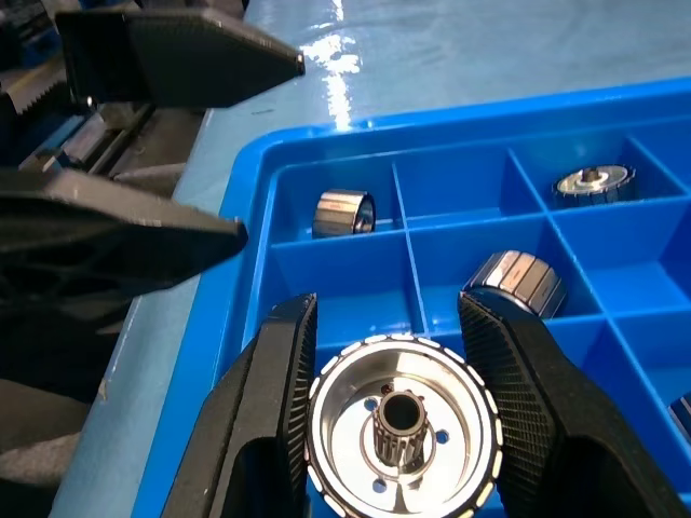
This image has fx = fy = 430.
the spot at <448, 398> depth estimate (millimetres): 77
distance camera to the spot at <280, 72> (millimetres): 125
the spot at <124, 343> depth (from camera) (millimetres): 197
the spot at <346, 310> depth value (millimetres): 184
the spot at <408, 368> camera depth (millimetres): 81
